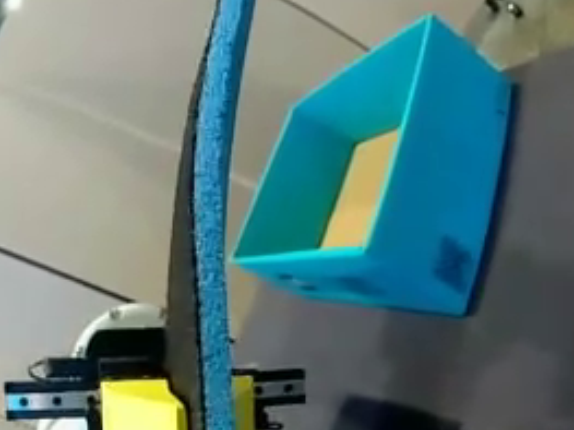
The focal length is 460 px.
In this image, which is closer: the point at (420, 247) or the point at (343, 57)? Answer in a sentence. Out of the point at (420, 247) and the point at (343, 57), closest to the camera is the point at (420, 247).
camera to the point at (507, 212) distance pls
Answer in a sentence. Relative to the camera, the point at (507, 212) sits at a depth of 448 millimeters.
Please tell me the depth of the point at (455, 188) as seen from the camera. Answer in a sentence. The z-distance from the camera to the point at (455, 188) is 440 millimeters.
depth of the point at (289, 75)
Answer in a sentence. From where the picture was taken, the point at (289, 75) is about 1934 millimeters away.
